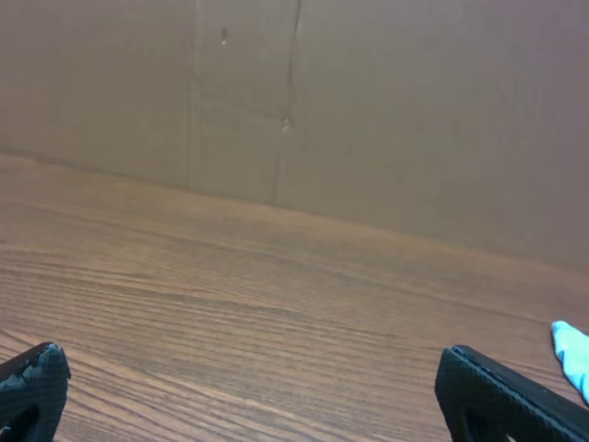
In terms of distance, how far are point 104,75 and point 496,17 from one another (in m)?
0.55

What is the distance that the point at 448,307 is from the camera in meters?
0.46

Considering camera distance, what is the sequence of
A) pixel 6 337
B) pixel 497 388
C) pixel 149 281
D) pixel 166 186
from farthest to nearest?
1. pixel 166 186
2. pixel 149 281
3. pixel 6 337
4. pixel 497 388

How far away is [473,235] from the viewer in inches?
24.42

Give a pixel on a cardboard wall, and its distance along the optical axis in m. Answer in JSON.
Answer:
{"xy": [255, 100], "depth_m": 0.582}

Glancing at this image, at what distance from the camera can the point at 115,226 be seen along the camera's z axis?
0.51m

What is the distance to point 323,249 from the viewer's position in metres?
0.54

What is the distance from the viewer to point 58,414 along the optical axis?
87mm

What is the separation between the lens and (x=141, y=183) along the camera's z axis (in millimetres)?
650

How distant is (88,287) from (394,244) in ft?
1.33

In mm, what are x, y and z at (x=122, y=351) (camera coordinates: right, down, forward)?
(-145, 110, 321)

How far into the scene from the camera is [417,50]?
530mm

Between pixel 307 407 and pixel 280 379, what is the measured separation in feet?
0.10

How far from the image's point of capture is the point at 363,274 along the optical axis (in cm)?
50.1

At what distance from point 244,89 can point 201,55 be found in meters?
0.08

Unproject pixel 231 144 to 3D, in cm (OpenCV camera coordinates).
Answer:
(-10.0, -12.0, 61.4)

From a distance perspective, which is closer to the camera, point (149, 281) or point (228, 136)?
point (149, 281)

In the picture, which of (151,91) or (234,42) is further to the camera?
(151,91)
